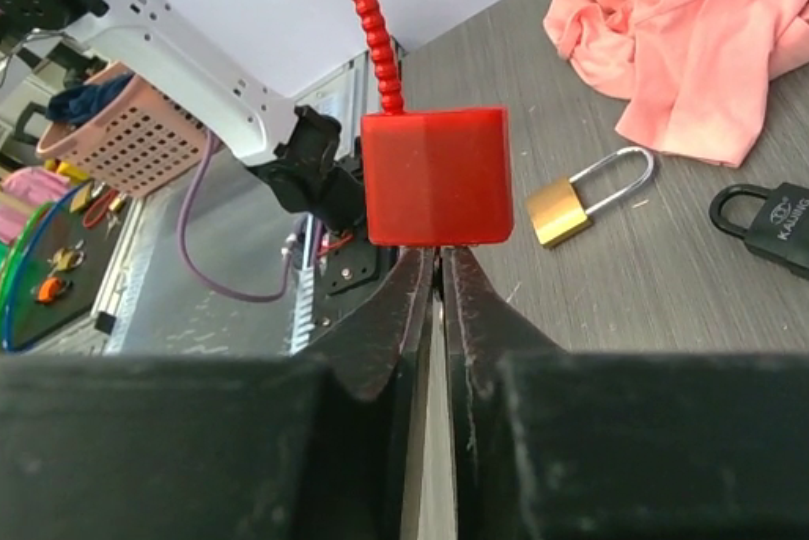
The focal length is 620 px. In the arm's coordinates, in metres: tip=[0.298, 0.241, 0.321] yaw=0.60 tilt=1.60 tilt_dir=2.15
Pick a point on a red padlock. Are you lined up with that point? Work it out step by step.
Red padlock: at (435, 166)
Spot straight below the gripper: (437, 254)
Error right in the picture ≈ 0.011 m
Error up in the picture ≈ 0.008 m
Picture right, in the arm's axes = (cos(yaw), sin(yaw)) = (cos(0.60), sin(0.60)) = (0.825, 0.565)
Picture up, in the arm's axes = (-sin(yaw), cos(yaw)) = (-0.565, 0.825)
Move = error right · picture right + error up · picture up = 0.011 · (0.825, 0.565) + 0.008 · (-0.565, 0.825) = (0.005, 0.013) m
Target = tip + move = (0.298, 0.241) + (0.005, 0.013) = (0.303, 0.254) m
Distance to move = √(0.005² + 0.013²) = 0.014 m
Lined up (within 0.02 m)? 0.014 < 0.02, so yes
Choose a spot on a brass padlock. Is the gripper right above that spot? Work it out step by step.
Brass padlock: at (557, 213)
Spot straight below the gripper: (437, 254)
Error right in the picture ≈ -0.063 m, ignoring height (the point only appears right of the landing spot because of the viewpoint)
Error up in the picture ≈ 0.242 m
Picture right, in the arm's axes = (cos(yaw), sin(yaw)) = (cos(0.60), sin(0.60)) = (0.825, 0.565)
Picture up, in the arm's axes = (-sin(yaw), cos(yaw)) = (-0.565, 0.825)
Move = error right · picture right + error up · picture up = -0.063 · (0.825, 0.565) + 0.242 · (-0.565, 0.825) = (-0.189, 0.164) m
Target = tip + move = (0.298, 0.241) + (-0.189, 0.164) = (0.109, 0.405) m
Distance to move = √((-0.189)² + 0.164²) = 0.250 m
Lined up (within 0.02 m)? 0.250 ≥ 0.02, so no
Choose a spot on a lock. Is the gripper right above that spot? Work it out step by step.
Lock: at (803, 227)
Spot straight below the gripper: (437, 254)
Error right in the picture ≈ 0.100 m
Error up in the picture ≈ 0.150 m
Picture right, in the arm's axes = (cos(yaw), sin(yaw)) = (cos(0.60), sin(0.60)) = (0.825, 0.565)
Picture up, in the arm's axes = (-sin(yaw), cos(yaw)) = (-0.565, 0.825)
Move = error right · picture right + error up · picture up = 0.100 · (0.825, 0.565) + 0.150 · (-0.565, 0.825) = (-0.002, 0.180) m
Target = tip + move = (0.298, 0.241) + (-0.002, 0.180) = (0.296, 0.421) m
Distance to move = √((-0.002)² + 0.180²) = 0.180 m
Lined up (within 0.02 m)? 0.180 ≥ 0.02, so no
